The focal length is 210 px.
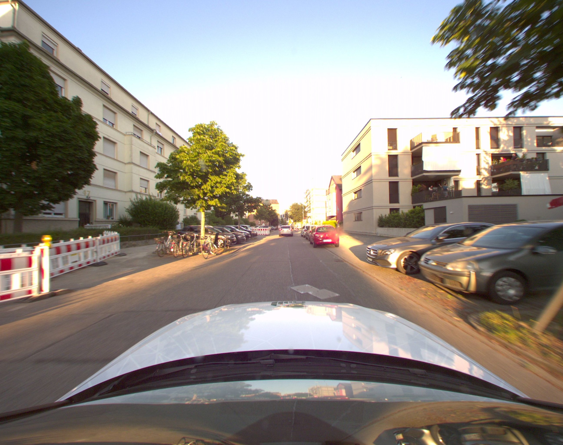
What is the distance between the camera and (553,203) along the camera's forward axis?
9.31 m

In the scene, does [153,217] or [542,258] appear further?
[153,217]

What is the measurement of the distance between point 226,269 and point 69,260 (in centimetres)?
505

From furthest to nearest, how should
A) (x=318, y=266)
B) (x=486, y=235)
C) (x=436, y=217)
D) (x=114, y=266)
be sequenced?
(x=436, y=217)
(x=114, y=266)
(x=318, y=266)
(x=486, y=235)

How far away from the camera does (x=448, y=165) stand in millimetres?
20906

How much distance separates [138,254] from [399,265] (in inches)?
477

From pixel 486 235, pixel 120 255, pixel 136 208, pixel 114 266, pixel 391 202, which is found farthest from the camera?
pixel 391 202

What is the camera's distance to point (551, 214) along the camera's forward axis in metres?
11.6

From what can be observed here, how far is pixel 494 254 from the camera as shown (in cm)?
399

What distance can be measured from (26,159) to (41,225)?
7043 mm

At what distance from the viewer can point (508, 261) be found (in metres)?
3.92

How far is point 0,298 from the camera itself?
14.2 feet

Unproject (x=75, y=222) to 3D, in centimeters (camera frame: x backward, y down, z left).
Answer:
(-1689, 12, 1686)

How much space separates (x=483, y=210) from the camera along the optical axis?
41.0 ft

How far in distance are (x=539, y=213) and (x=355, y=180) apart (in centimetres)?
1823

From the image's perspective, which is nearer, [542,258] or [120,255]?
[542,258]

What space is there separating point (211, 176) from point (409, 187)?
20.8m

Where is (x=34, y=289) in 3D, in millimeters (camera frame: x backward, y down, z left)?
(-4722, 1519, 5615)

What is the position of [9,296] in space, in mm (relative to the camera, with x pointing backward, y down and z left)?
(-4453, 1558, 5839)

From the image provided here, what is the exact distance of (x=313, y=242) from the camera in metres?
13.9

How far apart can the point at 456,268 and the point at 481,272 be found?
1.18 ft

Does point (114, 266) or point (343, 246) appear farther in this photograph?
point (343, 246)

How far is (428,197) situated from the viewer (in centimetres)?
2089
